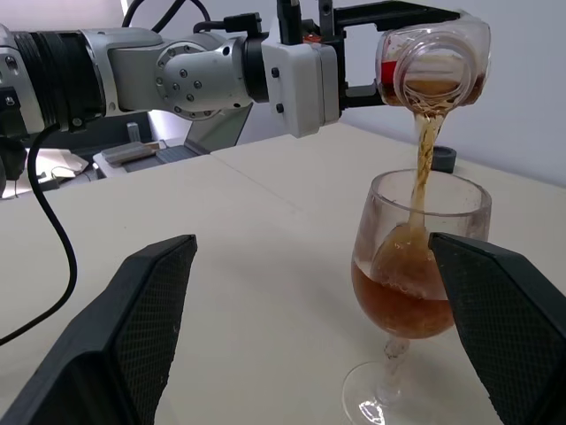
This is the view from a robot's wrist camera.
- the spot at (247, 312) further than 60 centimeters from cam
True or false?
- false
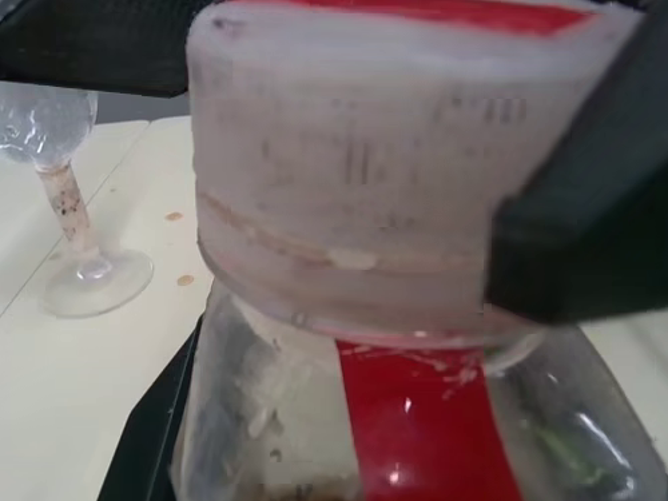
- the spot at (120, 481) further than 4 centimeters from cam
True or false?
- true
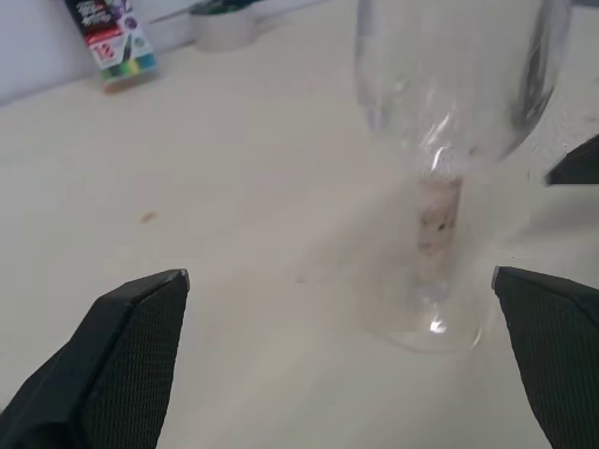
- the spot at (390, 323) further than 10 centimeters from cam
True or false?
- true
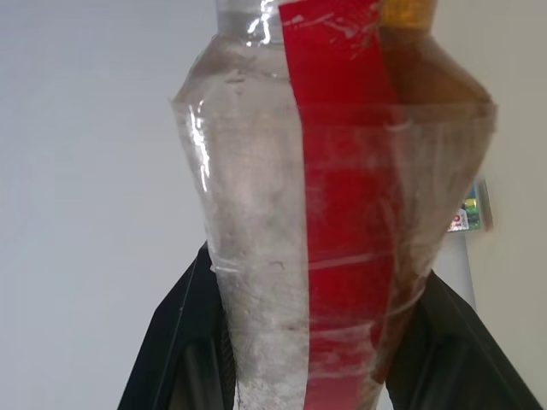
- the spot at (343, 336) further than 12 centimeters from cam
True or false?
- false
